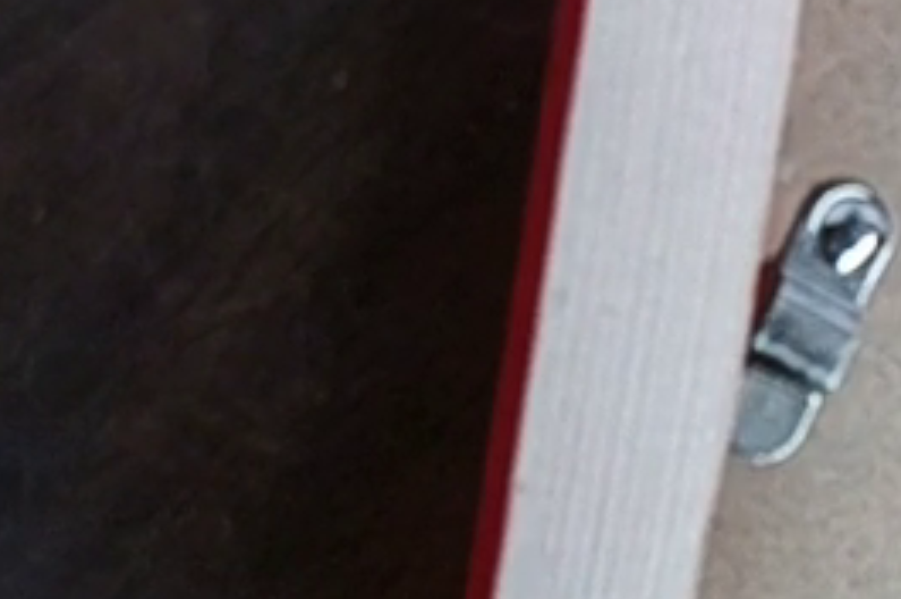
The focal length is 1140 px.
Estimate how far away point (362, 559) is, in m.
0.101
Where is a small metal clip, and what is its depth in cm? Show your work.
Pixel: (838, 253)
Edge pixels: (758, 465), (862, 184)
Size in the image = √((862 - 758)² + (465 - 184)²) = 300 px
Real size ≈ 2.4 cm
Distance = focal length · real size / size in the image = 1140 · 2.4 / 300 = 9.1 cm
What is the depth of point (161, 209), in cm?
9.6
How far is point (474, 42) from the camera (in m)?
0.097
